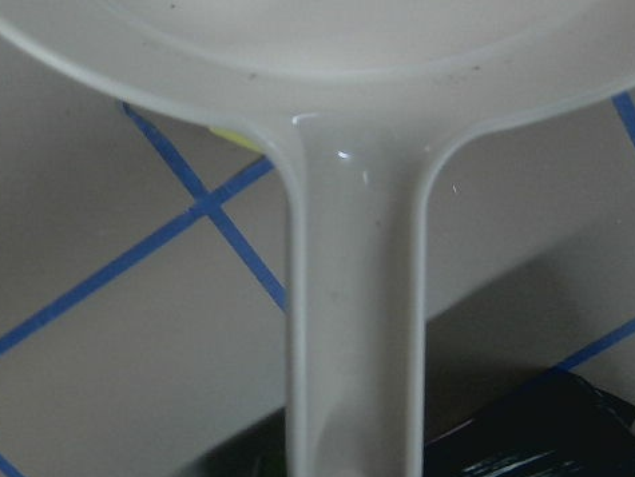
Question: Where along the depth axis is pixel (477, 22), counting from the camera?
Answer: 7.1 inches

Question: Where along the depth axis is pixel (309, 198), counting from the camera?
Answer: 5.5 inches

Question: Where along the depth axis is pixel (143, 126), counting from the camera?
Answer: 14.3 inches

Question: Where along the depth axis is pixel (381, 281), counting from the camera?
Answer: 5.5 inches

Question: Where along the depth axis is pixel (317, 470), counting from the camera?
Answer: 5.4 inches

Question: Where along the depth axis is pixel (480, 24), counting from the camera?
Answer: 7.1 inches

